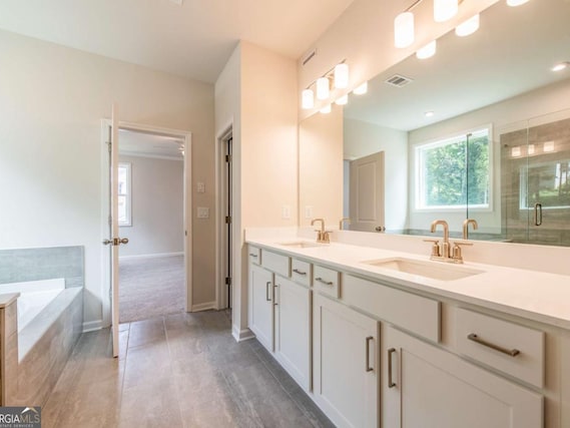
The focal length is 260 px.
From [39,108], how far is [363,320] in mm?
3183

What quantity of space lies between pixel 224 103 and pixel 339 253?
204 centimetres

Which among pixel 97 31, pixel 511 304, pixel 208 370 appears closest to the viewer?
pixel 511 304

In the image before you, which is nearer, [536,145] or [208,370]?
[536,145]

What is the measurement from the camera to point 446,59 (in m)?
1.34

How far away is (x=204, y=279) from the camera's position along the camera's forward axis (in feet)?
9.98

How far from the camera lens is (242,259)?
2.29 metres

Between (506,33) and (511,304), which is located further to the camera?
(506,33)

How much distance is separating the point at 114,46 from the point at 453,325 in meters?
3.28

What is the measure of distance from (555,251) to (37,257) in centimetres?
357

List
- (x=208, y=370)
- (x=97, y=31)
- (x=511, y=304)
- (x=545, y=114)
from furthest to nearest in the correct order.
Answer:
(x=97, y=31) > (x=208, y=370) > (x=545, y=114) > (x=511, y=304)

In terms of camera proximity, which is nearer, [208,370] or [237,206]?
[208,370]

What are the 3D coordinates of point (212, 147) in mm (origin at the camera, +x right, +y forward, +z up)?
(-841, 3095, 781)

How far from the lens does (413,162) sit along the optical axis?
1.51 metres

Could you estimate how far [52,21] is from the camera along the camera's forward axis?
7.13 feet

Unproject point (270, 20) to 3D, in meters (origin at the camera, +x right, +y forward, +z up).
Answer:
(-0.10, 2.04, 1.52)

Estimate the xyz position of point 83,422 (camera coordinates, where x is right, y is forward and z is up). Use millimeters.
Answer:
(-1042, 1398, -1084)

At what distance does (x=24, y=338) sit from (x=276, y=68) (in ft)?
8.72

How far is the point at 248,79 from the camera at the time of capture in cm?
229

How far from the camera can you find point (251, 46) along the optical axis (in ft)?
7.61

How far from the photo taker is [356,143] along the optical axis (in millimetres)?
1969

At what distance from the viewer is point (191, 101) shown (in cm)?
300

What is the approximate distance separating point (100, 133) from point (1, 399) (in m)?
2.23
